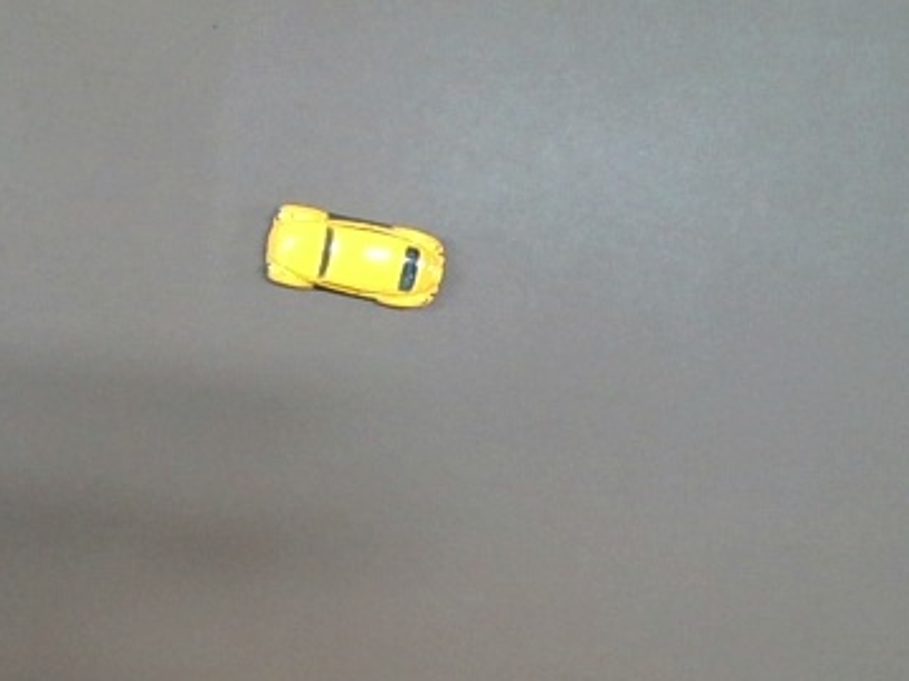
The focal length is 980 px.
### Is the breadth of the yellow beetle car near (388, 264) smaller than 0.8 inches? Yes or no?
no

